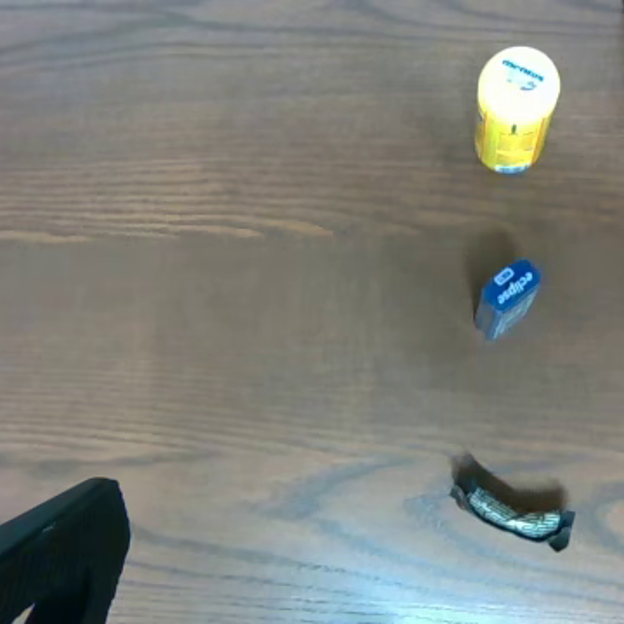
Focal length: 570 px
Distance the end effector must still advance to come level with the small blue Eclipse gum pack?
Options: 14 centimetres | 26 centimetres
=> 26 centimetres
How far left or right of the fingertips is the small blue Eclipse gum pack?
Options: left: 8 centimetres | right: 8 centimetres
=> right: 8 centimetres
